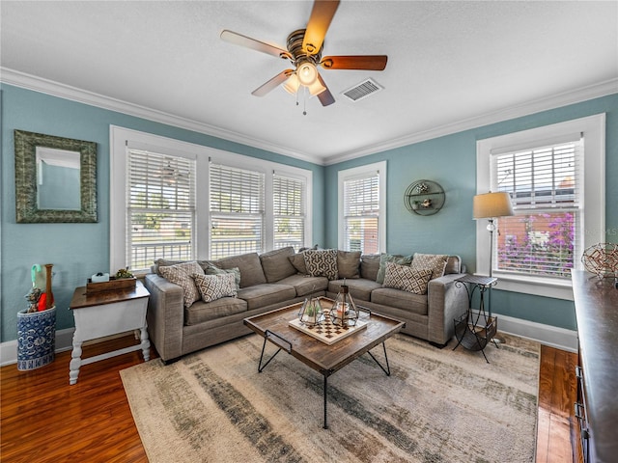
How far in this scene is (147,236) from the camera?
314 cm

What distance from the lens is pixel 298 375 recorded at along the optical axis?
85.3 inches

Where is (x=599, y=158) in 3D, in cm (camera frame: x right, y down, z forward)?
(289, -73, 254)

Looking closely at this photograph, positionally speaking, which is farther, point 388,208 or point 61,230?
point 388,208

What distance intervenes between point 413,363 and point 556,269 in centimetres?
198

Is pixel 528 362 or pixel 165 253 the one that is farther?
pixel 165 253

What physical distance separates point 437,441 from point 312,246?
147 inches

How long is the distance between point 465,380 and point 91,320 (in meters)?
3.16

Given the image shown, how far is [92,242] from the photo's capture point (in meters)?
2.77

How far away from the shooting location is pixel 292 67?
228 cm

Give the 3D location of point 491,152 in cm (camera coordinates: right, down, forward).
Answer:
(228, -98, 317)

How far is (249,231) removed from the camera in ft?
13.7

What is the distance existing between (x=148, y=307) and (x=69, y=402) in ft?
3.06

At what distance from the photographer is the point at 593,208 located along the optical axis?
2.57m

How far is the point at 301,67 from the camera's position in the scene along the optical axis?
1746 millimetres

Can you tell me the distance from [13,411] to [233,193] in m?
2.98

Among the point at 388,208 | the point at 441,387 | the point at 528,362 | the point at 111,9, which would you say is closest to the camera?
the point at 111,9

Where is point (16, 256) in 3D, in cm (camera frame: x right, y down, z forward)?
(-278, 23, 242)

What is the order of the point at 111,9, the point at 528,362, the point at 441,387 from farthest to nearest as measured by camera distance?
the point at 528,362 > the point at 441,387 > the point at 111,9

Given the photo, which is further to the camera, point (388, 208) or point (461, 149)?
point (388, 208)

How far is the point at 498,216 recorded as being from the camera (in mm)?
2637

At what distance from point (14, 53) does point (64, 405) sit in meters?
2.82

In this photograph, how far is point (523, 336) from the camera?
2.92 m
